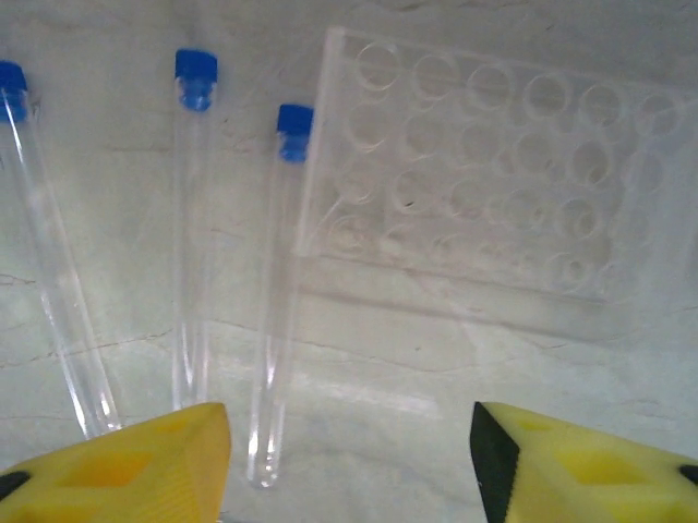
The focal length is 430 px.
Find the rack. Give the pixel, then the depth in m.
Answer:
(492,162), 0.173 m

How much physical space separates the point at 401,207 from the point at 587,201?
7.6cm

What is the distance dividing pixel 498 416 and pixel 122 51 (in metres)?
0.186

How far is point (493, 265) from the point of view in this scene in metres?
0.178

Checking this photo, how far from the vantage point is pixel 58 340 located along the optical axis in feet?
0.605

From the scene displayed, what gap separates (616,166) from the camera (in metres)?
0.174

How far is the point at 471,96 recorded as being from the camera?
171 millimetres

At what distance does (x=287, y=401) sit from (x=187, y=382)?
0.045 meters

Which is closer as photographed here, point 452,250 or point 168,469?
point 168,469

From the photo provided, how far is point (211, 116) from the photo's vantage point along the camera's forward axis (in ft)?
0.567

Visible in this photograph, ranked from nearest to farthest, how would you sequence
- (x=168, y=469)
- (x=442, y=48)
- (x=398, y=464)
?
1. (x=168, y=469)
2. (x=442, y=48)
3. (x=398, y=464)

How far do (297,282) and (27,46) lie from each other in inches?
5.64

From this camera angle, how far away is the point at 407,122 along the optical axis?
17.2cm

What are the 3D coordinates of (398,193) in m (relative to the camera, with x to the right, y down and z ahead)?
(0.022, -0.028, 0.175)

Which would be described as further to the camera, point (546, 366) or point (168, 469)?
point (546, 366)

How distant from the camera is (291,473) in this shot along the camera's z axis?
7.54 inches

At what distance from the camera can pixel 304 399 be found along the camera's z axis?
187mm

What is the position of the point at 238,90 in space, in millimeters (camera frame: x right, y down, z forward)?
(-42, -69, 172)
